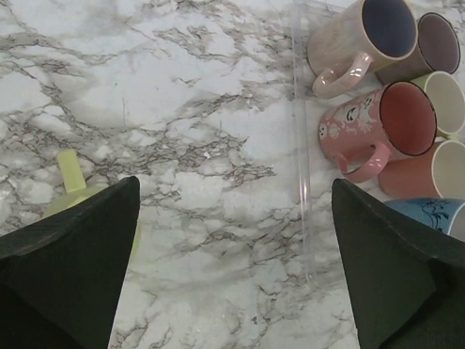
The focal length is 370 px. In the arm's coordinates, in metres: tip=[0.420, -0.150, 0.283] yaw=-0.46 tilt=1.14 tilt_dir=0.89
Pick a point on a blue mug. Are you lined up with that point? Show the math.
Blue mug: at (458, 219)
Where the gripper would land, going straight down: (136, 207)
Gap right in the picture ≈ 0.253 m
Gap up in the picture ≈ -0.013 m
Picture right, in the arm's axes = (cos(yaw), sin(yaw)) = (cos(-0.46), sin(-0.46)) = (0.896, -0.444)
Picture up, in the arm's axes = (-sin(yaw), cos(yaw)) = (0.444, 0.896)
Move = gap right * picture right + gap up * picture up = 0.253 * (0.896, -0.444) + (-0.013) * (0.444, 0.896) = (0.221, -0.124) m
Target = tip + move = (0.420, -0.150) + (0.221, -0.124) = (0.641, -0.274) m
Length of the move = sqrt(0.221^2 + (-0.124)^2) = 0.253 m
Lined up (within 0.02 m)? 0.253 >= 0.02, so no
